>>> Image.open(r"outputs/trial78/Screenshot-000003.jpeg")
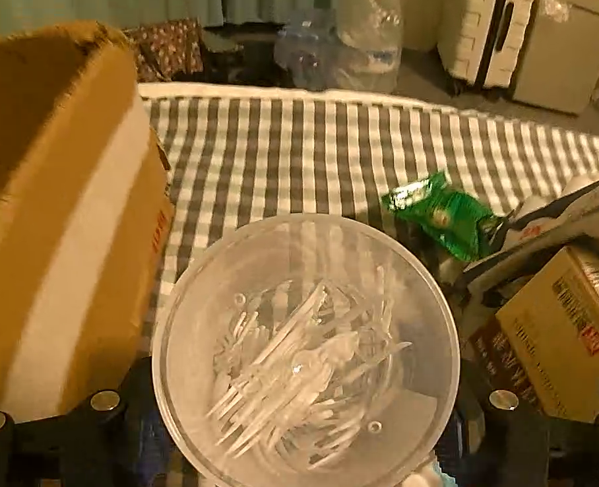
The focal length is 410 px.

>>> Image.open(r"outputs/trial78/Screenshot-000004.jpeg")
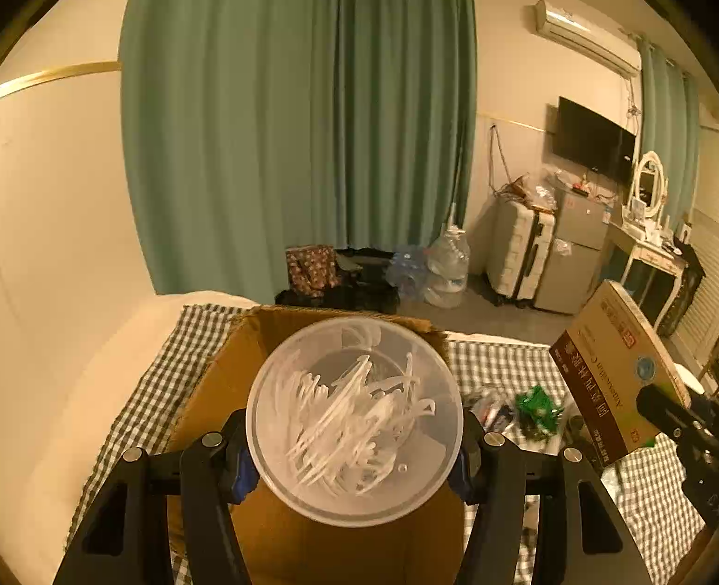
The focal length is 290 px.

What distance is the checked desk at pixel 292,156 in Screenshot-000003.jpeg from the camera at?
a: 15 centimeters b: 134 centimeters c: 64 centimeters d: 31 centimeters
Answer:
d
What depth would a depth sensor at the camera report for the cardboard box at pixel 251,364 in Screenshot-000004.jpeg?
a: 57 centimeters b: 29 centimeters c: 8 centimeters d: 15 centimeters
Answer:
b
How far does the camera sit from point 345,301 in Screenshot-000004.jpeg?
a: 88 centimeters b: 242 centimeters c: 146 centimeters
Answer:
c
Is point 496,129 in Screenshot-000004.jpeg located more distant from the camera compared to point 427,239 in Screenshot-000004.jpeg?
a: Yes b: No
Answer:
b
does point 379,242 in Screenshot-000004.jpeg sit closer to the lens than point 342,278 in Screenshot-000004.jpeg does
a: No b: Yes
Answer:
a
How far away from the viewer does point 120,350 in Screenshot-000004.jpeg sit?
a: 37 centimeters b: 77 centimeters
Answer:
a
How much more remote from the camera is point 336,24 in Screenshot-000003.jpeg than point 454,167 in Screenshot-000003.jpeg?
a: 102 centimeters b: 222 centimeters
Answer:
a
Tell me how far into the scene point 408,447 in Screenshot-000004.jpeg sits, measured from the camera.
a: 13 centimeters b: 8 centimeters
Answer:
b
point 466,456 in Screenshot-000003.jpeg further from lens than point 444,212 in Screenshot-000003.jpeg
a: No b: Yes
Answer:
a
